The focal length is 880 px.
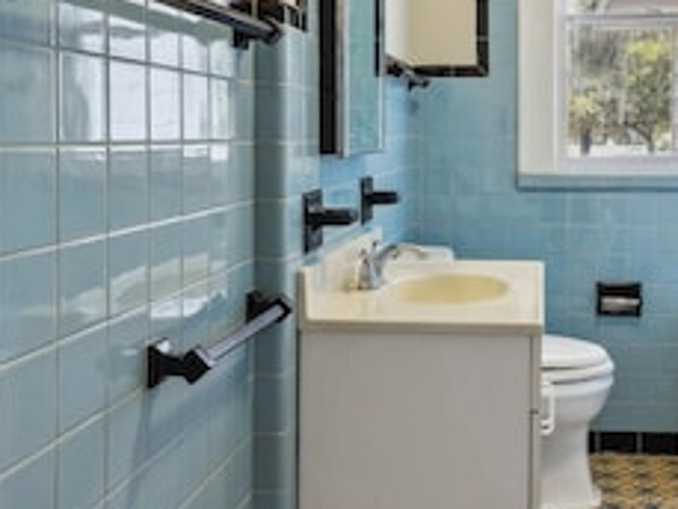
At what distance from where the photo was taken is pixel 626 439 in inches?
123

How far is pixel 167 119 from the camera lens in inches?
50.2

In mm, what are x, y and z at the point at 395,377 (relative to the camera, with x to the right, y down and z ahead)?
(118, 230, 1747)

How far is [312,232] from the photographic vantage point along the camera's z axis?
184 cm

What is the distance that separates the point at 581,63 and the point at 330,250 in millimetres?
1612

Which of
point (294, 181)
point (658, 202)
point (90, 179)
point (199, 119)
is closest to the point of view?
point (90, 179)

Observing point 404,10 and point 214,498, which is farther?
point 404,10

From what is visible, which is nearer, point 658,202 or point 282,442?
point 282,442

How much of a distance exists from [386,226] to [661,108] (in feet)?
3.85

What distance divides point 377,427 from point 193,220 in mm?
613

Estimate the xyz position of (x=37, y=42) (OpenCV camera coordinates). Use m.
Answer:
(-0.30, -0.22, 0.97)

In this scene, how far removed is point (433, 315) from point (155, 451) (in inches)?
24.2

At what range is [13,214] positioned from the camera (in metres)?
0.96

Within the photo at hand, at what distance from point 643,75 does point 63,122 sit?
255cm

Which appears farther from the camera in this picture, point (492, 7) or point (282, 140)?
point (492, 7)

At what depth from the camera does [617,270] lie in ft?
10.2

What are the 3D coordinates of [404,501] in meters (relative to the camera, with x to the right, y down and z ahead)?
(0.14, 0.46, 1.77)

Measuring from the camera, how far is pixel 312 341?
5.86ft

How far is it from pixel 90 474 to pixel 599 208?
2354mm

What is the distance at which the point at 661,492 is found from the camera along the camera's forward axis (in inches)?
111

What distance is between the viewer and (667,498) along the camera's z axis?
2.76m

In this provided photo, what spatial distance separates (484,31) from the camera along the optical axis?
123 inches

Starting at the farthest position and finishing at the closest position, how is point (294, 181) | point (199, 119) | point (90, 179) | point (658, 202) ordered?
point (658, 202) > point (294, 181) > point (199, 119) > point (90, 179)
